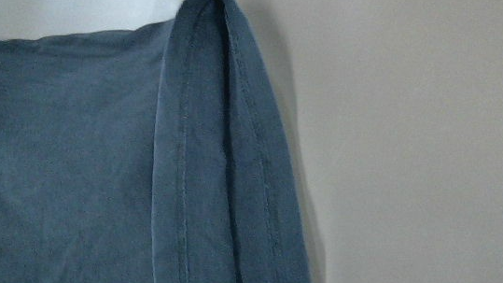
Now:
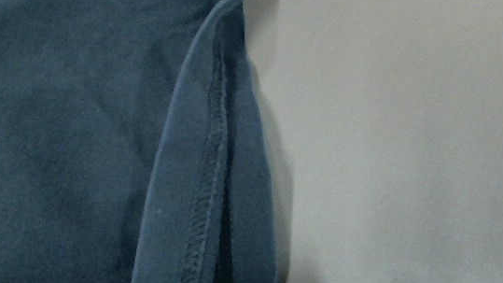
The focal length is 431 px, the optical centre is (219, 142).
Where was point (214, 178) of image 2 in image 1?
[267, 268]
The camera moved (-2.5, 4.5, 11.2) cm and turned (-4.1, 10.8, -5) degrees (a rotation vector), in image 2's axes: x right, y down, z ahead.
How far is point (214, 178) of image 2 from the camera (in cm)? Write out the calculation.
In image 1: (267, 268)
Lens distortion: small
Without the rotation = (267, 268) rotated by (4.1, -10.8, 5) degrees = (176, 235)
Parallax in y = 235 - 178 = 57 px
Pixels from centre = 235 - 142 = 93 px
Depth = (focal length * move down - pixels from centre * move ahead) / parallax = (431 * 4.5 - 93 * 11.2) / 57 = (1939.5 - 1041.6) / 57 = 897.9 / 57 = 15.8 cm
